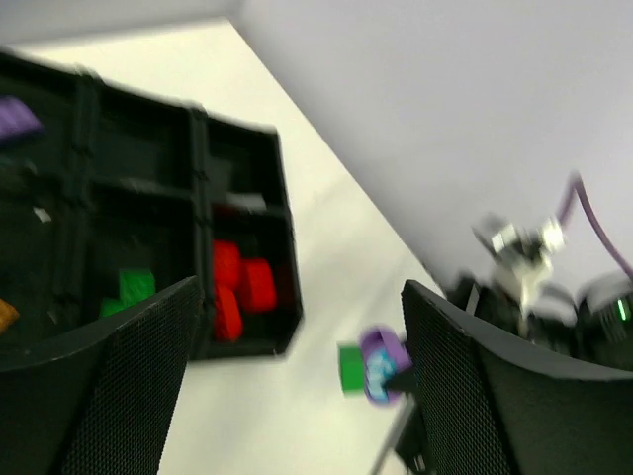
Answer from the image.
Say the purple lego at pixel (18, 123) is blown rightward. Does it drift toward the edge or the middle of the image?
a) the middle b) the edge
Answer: a) the middle
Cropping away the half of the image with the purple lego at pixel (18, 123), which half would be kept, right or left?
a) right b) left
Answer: a) right
